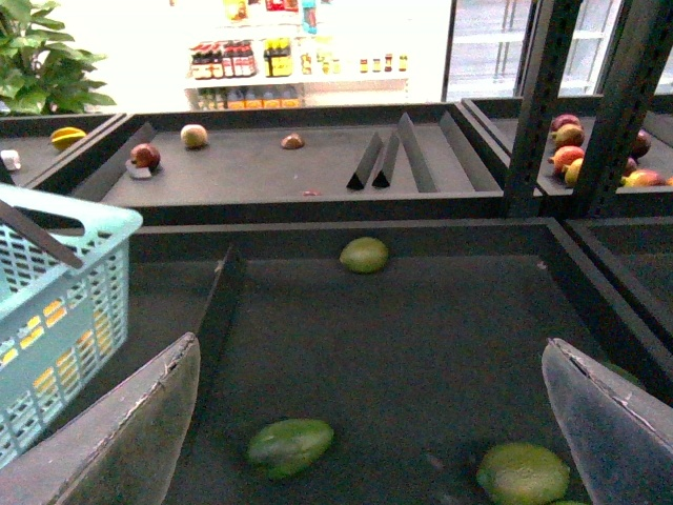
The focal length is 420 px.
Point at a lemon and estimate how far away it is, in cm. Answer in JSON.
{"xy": [365, 255], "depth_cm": 77.7}
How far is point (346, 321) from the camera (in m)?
0.70
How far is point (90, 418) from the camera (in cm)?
7.0
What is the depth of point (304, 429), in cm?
47.1
